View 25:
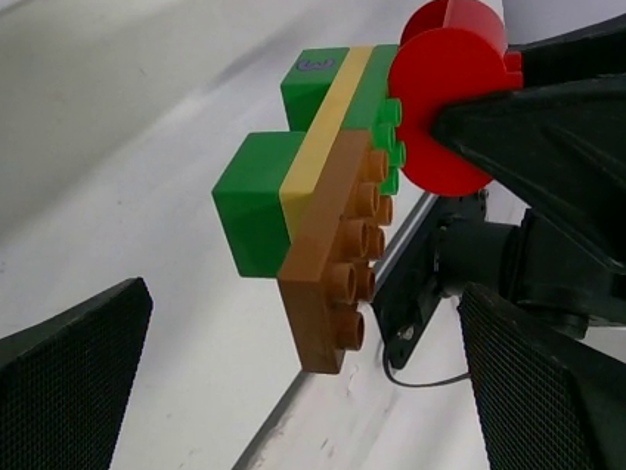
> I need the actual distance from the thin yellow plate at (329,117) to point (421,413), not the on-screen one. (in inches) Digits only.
16.2
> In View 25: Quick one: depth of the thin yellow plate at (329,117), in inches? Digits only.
6.7
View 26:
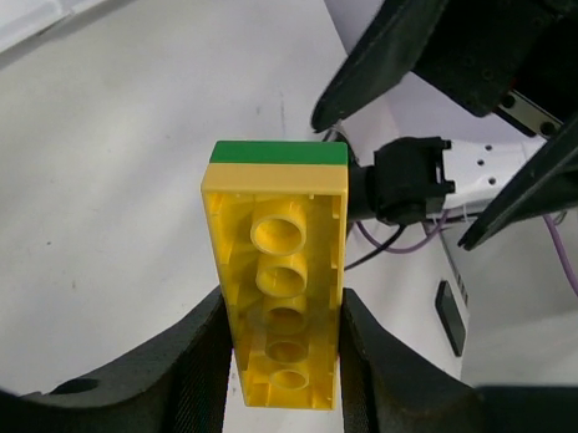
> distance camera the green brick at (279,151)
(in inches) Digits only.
4.2
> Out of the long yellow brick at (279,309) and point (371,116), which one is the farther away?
point (371,116)
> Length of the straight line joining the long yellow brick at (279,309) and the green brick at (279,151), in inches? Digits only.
1.7
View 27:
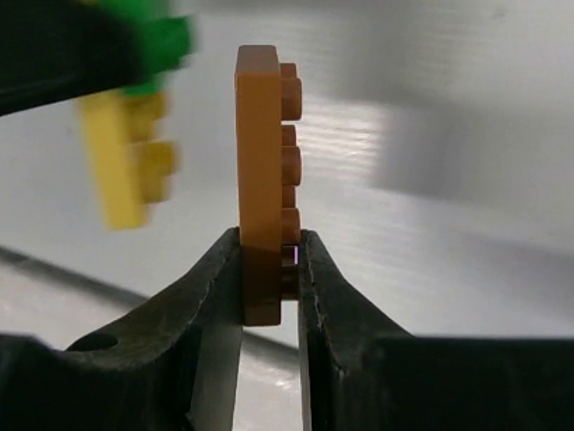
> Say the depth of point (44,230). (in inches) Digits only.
11.9
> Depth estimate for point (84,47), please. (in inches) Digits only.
4.2
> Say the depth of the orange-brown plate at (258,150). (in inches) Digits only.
4.8
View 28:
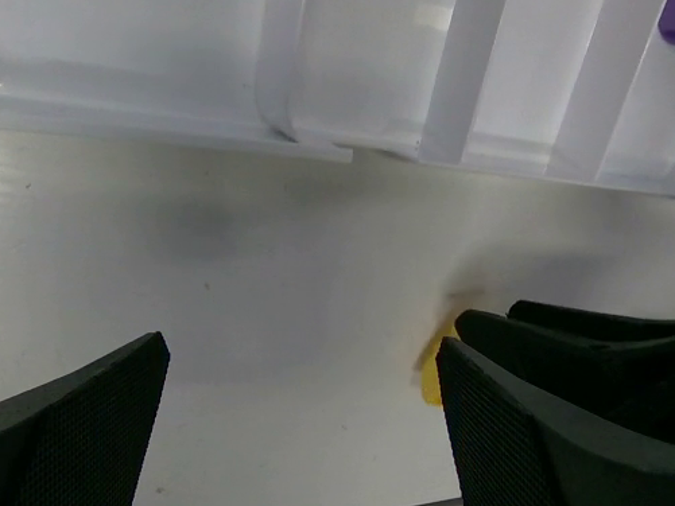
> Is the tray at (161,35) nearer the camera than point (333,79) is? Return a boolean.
true
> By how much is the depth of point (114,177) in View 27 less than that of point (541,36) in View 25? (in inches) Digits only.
18.6
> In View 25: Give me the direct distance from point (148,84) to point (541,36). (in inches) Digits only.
19.7
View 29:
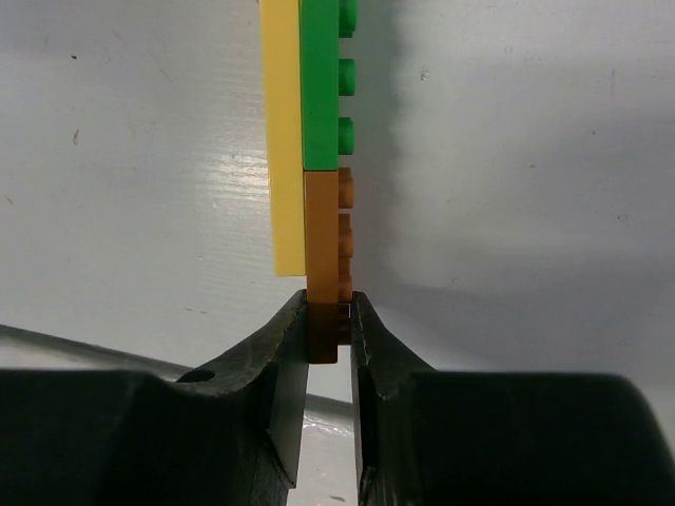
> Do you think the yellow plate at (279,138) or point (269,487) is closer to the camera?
point (269,487)
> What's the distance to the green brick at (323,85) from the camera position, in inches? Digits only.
4.2
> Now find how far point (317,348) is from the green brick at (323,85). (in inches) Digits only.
2.6
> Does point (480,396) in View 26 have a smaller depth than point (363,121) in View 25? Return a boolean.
true
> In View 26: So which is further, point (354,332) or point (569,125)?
point (569,125)
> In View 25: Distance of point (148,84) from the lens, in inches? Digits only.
9.2
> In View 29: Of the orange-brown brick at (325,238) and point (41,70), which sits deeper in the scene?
point (41,70)
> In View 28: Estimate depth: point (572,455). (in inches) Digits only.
2.8
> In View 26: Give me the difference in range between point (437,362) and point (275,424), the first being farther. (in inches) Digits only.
15.9
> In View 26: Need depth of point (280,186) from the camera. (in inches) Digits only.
3.9
